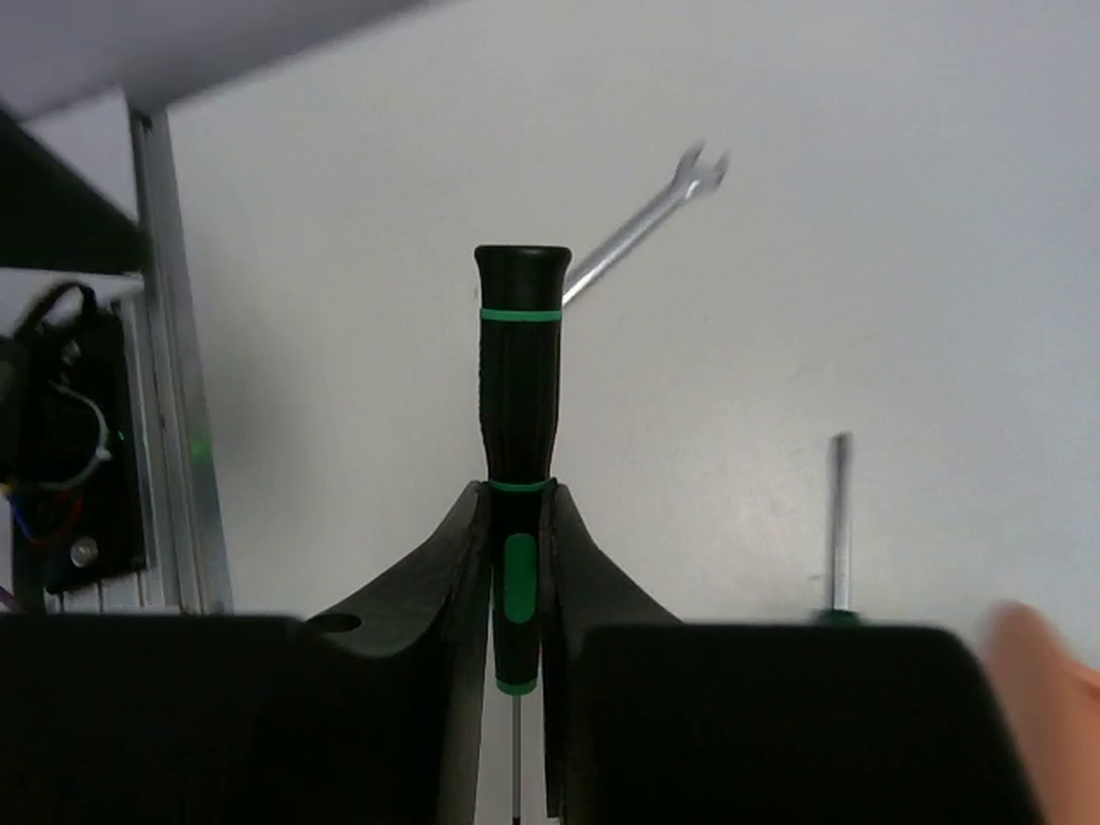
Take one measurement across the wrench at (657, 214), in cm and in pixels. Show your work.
Actual size ≈ 13.4 cm
Edge pixels: (575, 298), (706, 165)
Apparent size = sqrt((706 - 575)^2 + (298 - 165)^2) = 187 px
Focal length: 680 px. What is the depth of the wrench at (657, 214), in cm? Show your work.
Distance from the camera = focal length * actual size / apparent size = 680 * 13.4 / 187 = 48.7 cm
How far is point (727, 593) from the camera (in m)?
0.40
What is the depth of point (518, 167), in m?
0.50
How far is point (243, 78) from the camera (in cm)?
57.2
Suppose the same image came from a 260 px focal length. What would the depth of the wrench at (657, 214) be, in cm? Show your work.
Distance from the camera = focal length * actual size / apparent size = 260 * 13.4 / 187 = 18.6 cm
